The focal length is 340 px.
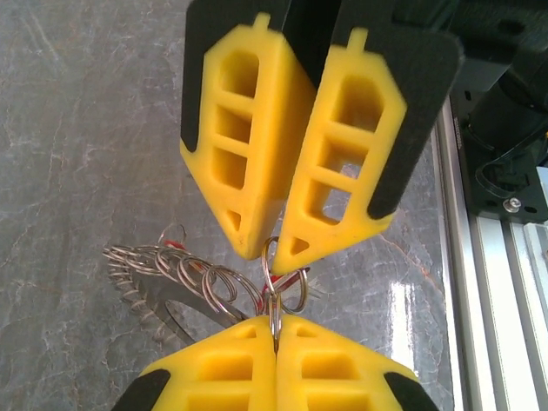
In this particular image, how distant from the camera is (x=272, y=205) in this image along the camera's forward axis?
100mm

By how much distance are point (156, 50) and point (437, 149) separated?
1.118 feet

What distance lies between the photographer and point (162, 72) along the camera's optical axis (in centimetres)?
38.9

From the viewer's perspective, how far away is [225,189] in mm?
94

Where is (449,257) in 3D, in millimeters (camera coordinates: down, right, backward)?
(44, 148, -288)

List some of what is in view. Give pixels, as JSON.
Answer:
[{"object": "keyring", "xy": [190, 274]}]

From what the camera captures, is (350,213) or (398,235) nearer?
(350,213)

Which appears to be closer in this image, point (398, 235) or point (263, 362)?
point (263, 362)

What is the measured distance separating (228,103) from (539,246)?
32.6 centimetres

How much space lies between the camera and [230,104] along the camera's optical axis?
0.085 meters

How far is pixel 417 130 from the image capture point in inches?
2.71

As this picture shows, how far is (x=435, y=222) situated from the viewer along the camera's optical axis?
0.997 feet

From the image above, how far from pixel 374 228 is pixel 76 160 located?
1.051 feet

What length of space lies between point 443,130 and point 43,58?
457 millimetres

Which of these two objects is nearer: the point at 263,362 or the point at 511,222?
the point at 263,362

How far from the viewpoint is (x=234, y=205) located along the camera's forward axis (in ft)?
0.311

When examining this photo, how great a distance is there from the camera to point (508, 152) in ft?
1.062

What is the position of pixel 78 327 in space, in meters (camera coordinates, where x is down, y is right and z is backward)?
(0.087, -0.140, -0.241)
